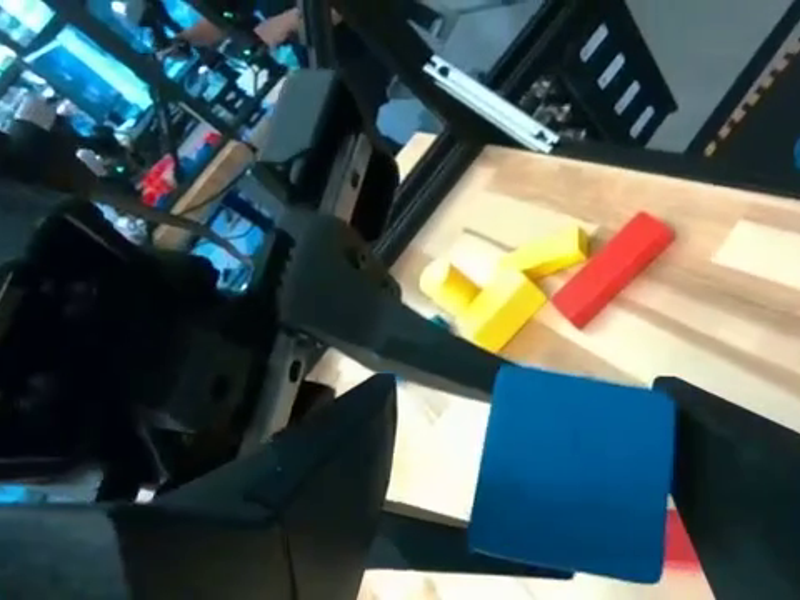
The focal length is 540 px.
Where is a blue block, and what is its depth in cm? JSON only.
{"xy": [575, 475], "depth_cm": 8.7}
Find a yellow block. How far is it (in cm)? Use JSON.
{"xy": [549, 255], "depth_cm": 40.7}
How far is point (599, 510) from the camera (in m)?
0.085
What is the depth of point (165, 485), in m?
0.123
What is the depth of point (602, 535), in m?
0.084
